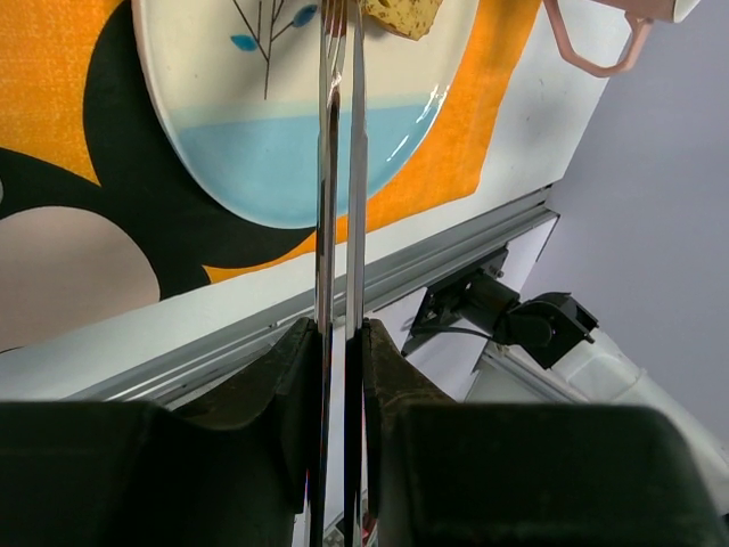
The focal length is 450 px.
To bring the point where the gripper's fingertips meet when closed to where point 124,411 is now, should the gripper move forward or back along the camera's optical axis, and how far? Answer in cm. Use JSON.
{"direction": "back", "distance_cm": 11.6}

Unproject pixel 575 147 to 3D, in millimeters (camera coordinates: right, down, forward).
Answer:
(317, -188, 640)

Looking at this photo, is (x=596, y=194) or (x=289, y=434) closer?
(x=289, y=434)

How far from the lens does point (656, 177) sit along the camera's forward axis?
0.639 meters

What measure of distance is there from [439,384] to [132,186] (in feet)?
2.220

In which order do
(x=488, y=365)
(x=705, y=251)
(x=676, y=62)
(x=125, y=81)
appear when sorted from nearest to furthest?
(x=125, y=81) < (x=676, y=62) < (x=705, y=251) < (x=488, y=365)

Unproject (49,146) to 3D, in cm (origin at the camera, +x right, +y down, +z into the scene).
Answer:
(-10.7, -4.6, 15.4)

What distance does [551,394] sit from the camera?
848 millimetres

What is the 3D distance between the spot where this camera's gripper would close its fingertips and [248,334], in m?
0.169

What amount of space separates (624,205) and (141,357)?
70.0 cm

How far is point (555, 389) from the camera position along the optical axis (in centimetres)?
84.0

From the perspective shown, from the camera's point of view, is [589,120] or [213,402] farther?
[589,120]

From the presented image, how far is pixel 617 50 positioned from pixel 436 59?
421mm

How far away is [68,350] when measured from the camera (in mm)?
205

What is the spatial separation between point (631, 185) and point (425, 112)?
519mm

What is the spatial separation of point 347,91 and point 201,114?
0.090 m

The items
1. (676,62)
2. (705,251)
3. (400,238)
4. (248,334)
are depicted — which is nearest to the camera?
(248,334)

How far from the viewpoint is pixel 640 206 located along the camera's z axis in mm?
664

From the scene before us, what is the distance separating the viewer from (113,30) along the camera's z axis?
0.485 feet

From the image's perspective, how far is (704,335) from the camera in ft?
2.182

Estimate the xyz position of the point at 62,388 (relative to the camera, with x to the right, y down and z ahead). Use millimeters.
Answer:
(-142, 53, 214)

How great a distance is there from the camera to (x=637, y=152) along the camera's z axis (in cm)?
64.1

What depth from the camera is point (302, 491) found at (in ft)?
0.324

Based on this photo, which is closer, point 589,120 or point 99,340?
point 99,340

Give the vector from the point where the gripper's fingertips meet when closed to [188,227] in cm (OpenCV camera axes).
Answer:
(-7.5, -4.1, 6.4)

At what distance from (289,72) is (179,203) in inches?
3.11

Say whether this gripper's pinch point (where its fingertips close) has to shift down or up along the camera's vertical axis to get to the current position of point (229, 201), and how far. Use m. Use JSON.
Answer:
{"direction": "up", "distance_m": 0.053}
